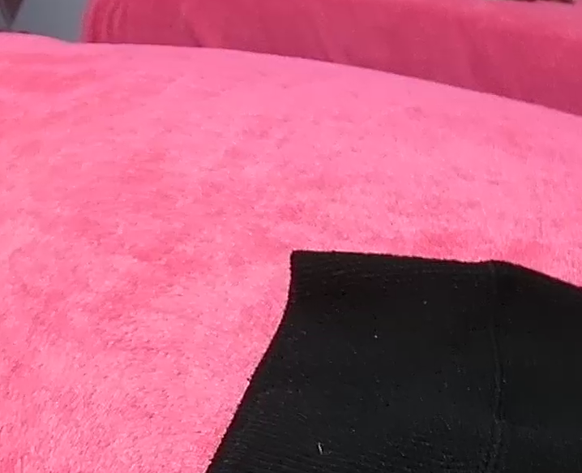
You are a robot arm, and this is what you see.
pixel (50, 287) vs pixel (215, 395), which is further away
Answer: Pixel (50, 287)
pixel (416, 139) vs pixel (128, 349), which is further away
Answer: Pixel (416, 139)
pixel (549, 100) vs pixel (430, 466), which is further away
Answer: Pixel (549, 100)
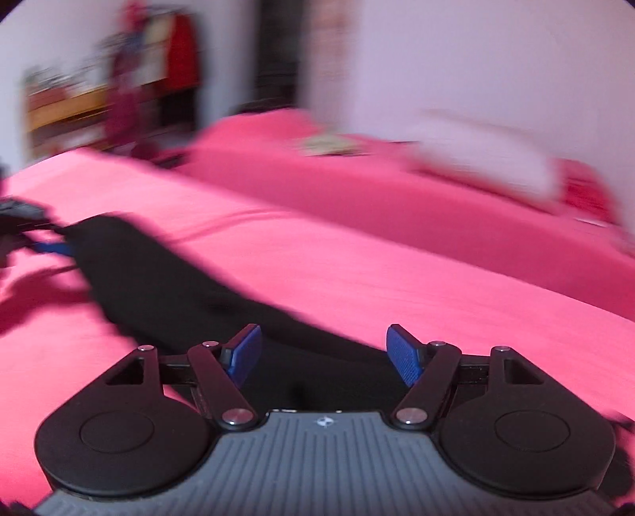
pixel (546, 392) vs pixel (125, 267), which is further away
Answer: Pixel (125, 267)
pixel (558, 246) vs pixel (300, 82), which is further away
Answer: Pixel (300, 82)
pixel (467, 108) vs pixel (336, 260), which is further away
Answer: Pixel (467, 108)
